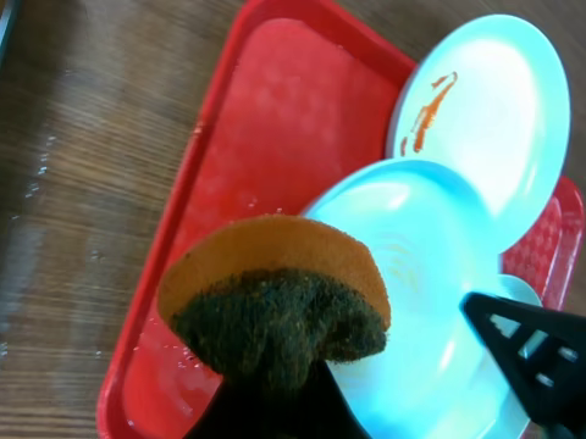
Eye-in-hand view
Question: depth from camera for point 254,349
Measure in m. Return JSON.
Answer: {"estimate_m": 0.070}

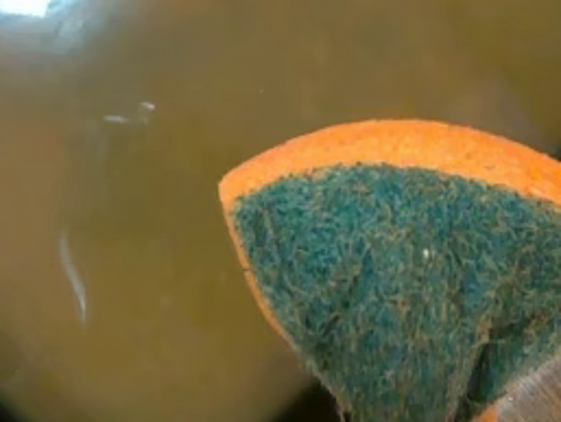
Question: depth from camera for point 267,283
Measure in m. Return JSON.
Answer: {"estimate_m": 0.085}

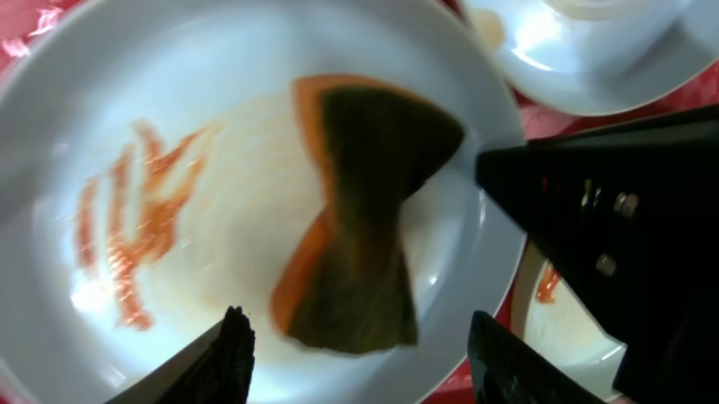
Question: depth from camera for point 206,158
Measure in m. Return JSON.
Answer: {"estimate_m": 0.121}

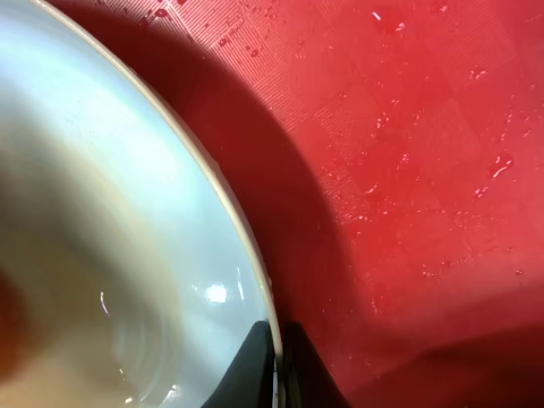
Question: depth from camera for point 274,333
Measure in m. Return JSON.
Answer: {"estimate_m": 0.088}

